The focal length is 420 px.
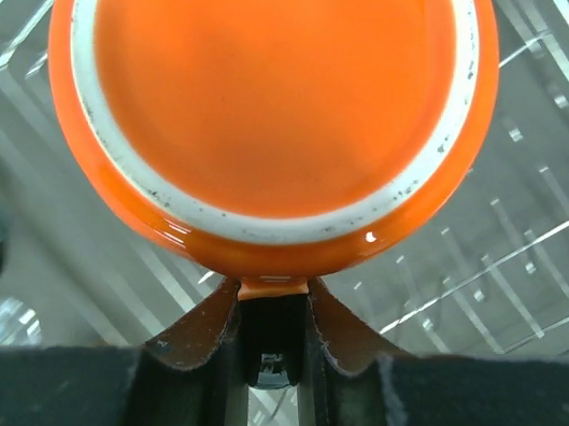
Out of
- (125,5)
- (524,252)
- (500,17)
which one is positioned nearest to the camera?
(125,5)

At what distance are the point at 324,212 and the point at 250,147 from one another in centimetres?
2.5

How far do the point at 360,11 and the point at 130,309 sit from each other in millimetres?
94

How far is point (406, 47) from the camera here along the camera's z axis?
11.0cm

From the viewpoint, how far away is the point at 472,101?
0.106 meters

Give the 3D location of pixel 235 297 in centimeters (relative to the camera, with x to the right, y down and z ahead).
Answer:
(-1.3, 2.3, 11.4)

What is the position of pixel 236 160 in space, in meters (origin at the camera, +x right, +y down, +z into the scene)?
(-0.012, -0.013, 0.108)

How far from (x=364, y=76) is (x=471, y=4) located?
0.107 ft

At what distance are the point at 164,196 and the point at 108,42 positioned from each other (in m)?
0.041

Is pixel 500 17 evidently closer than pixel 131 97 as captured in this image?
No

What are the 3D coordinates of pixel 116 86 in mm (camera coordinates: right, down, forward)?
(-42, -32, 105)

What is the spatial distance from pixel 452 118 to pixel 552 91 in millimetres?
218

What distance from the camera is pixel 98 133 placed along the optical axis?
0.333ft

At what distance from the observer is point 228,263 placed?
10.6cm

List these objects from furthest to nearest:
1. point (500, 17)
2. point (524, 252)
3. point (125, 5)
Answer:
1. point (524, 252)
2. point (500, 17)
3. point (125, 5)

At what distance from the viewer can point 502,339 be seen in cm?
31.8

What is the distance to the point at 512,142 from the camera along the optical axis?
28.2 cm

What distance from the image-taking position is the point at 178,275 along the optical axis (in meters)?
0.131

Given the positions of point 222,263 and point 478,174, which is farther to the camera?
point 478,174

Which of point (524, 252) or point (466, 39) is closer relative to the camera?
point (466, 39)

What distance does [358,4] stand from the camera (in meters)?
0.110

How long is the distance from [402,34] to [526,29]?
0.689 ft

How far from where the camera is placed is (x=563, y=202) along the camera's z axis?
0.286 meters
